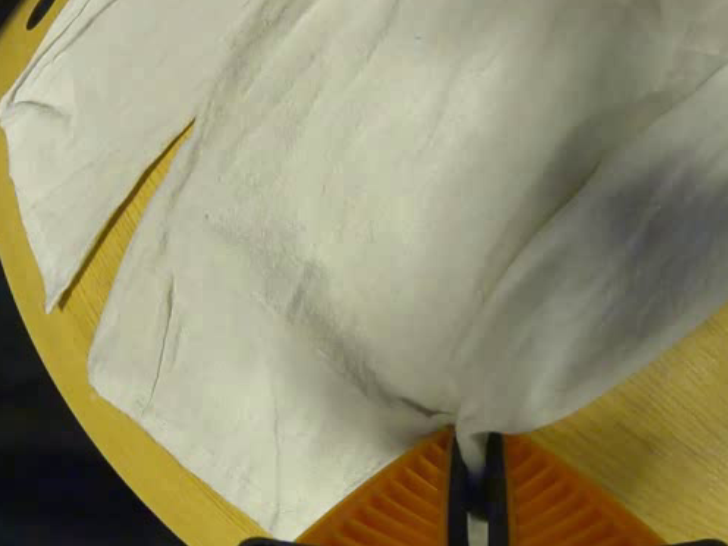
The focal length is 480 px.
The spot at (427, 254) is how far from the camera? -> 137mm.
Estimate the distance between the camera and the spot at (581, 442). -> 121mm.
Tell me how far into the scene the spot at (169, 194) sits, measured from the camera. -> 180mm.
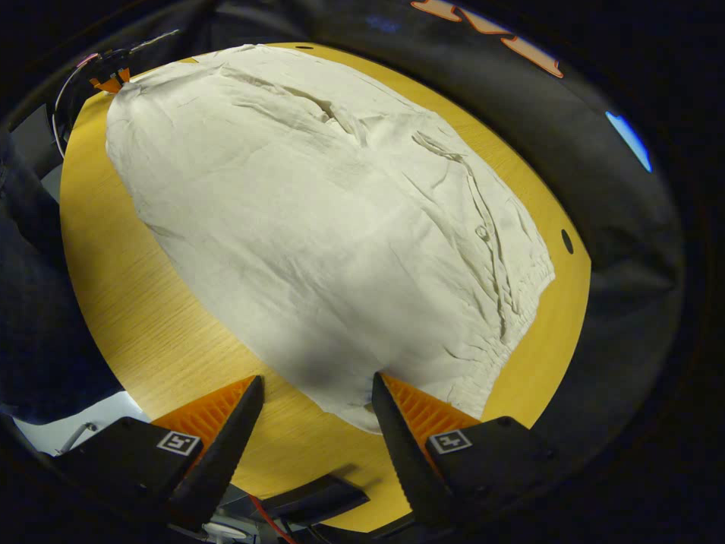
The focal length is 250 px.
The spot at (263, 341) is how far from the camera? -> 137mm.
Estimate the distance between the camera and the trousers near (316, 227). -> 167mm.
Tell me how far into the scene the gathered waist near (514, 303) sits, measured from the camera. -> 212mm.
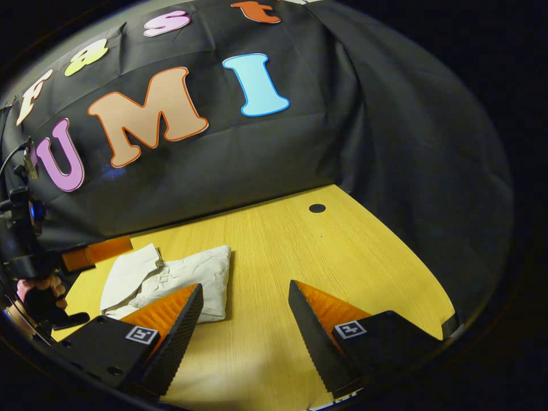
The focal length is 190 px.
The yellow table near (322, 268) is how far from the camera? -> 392mm.
Estimate the distance between the camera and the pale trousers near (184, 277). -> 380mm.
Tell me how far into the scene the spot at (346, 246) sits, measured from the camera. -> 440mm.
